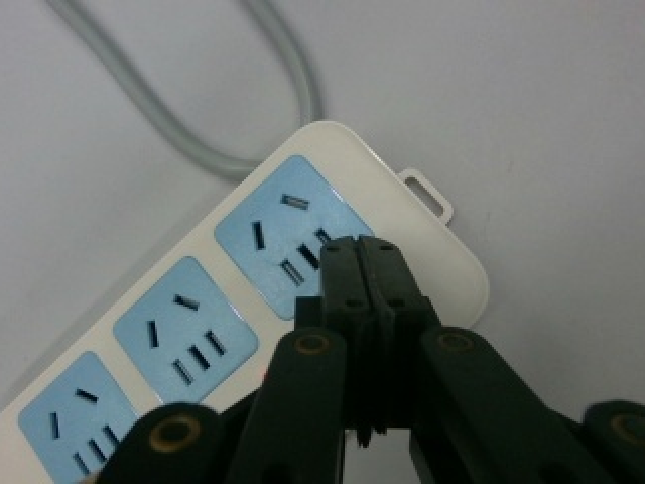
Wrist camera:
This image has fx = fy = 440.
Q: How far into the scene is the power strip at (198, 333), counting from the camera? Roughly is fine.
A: The power strip at (198, 333) sits about 0.12m away.
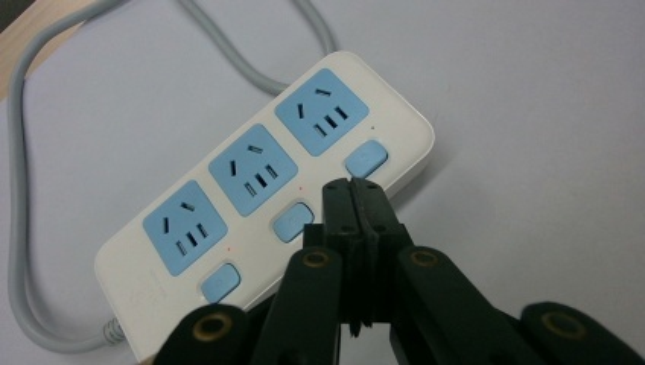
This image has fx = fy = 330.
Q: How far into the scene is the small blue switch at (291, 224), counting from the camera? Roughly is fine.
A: The small blue switch at (291, 224) sits about 0.15m away.
